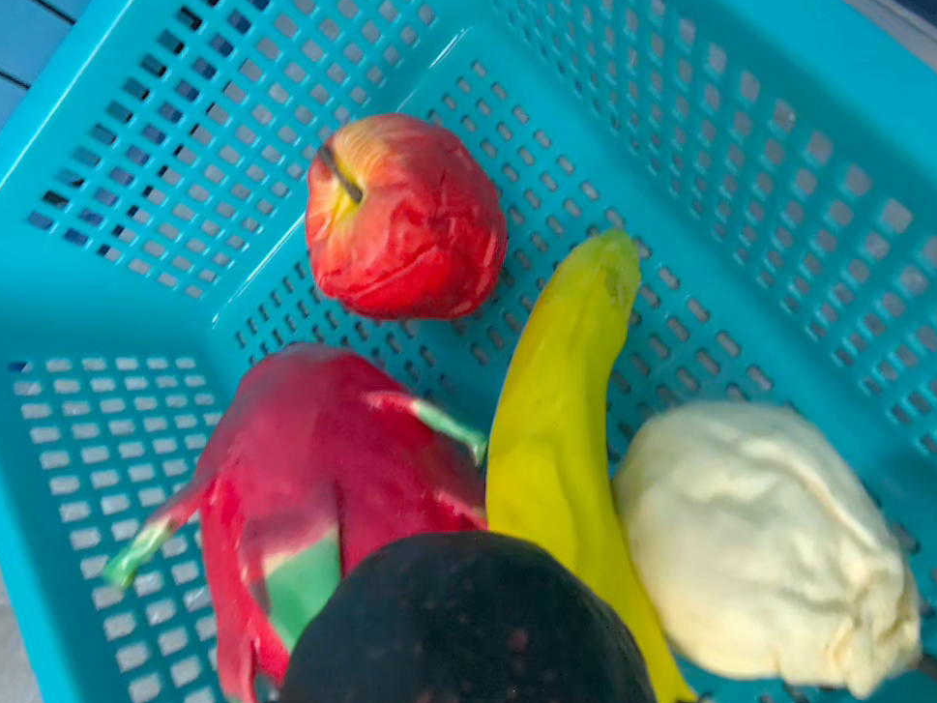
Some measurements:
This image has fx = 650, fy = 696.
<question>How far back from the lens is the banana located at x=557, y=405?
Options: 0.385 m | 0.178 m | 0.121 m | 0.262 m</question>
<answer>0.178 m</answer>
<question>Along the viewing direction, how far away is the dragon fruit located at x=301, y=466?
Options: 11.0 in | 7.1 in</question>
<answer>7.1 in</answer>
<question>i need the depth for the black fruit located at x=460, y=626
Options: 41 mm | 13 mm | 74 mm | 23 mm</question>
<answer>74 mm</answer>
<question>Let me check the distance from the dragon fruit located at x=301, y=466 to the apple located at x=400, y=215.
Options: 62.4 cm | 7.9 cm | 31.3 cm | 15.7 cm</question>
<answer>7.9 cm</answer>
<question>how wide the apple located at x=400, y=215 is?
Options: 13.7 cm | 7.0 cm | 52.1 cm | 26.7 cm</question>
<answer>7.0 cm</answer>
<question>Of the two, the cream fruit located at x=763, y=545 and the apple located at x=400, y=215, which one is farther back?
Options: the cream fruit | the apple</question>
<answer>the apple</answer>
